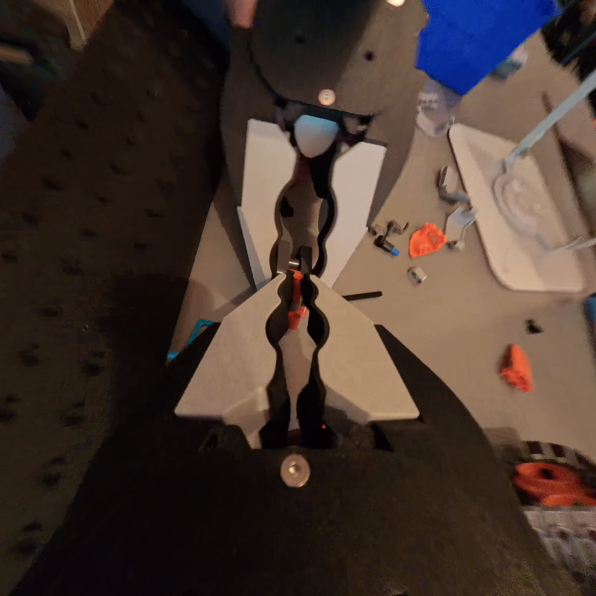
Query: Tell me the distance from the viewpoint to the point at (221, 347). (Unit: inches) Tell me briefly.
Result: Around 3.3 in.
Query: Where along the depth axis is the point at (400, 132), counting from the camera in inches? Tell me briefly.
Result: Looks like 4.9 in.
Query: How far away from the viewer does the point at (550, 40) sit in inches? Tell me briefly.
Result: 70.1 in from the camera.
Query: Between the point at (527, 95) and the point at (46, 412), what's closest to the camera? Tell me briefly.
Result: The point at (46, 412), it seems.
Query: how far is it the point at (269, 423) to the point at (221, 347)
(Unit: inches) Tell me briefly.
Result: Estimated: 3.6 in.
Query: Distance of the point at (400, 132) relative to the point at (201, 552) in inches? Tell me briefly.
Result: Close to 6.4 in.
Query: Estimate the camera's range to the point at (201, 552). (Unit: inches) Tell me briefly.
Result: Roughly 1.6 in.
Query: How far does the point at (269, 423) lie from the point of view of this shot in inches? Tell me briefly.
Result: Estimated at 5.9 in.
